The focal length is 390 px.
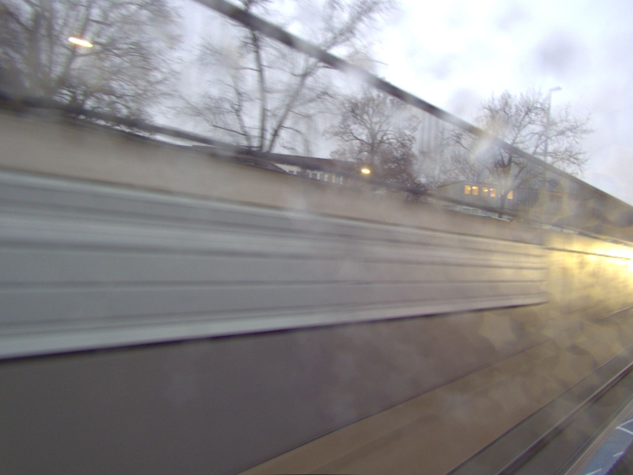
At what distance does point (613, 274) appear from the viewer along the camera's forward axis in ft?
25.3

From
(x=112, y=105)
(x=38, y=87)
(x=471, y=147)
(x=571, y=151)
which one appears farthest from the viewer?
(x=471, y=147)

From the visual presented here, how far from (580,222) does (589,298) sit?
4.43 feet

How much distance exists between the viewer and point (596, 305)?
7023 mm

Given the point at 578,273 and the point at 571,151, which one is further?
the point at 571,151

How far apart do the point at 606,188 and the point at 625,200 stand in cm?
179

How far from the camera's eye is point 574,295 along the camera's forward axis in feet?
20.8

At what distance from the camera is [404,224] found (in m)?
18.2

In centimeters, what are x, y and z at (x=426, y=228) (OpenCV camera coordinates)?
(610, -51, 2183)

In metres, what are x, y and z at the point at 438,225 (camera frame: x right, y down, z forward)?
(6.83, -0.64, 21.93)

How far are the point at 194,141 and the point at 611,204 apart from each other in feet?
33.9

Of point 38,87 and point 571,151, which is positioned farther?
point 571,151

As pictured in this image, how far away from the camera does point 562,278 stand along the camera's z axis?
592cm

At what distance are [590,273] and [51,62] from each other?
788cm

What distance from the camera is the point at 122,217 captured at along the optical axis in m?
1.99

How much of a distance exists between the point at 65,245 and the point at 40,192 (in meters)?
0.25

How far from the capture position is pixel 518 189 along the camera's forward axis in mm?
48317

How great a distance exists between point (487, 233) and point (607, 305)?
13.1 meters

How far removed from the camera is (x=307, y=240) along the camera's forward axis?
9.12ft

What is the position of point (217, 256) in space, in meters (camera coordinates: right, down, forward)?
(-0.59, 0.11, 2.32)

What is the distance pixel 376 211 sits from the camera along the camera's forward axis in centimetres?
1001

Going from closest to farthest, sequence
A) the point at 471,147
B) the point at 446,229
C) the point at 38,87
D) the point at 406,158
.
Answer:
the point at 38,87
the point at 446,229
the point at 471,147
the point at 406,158
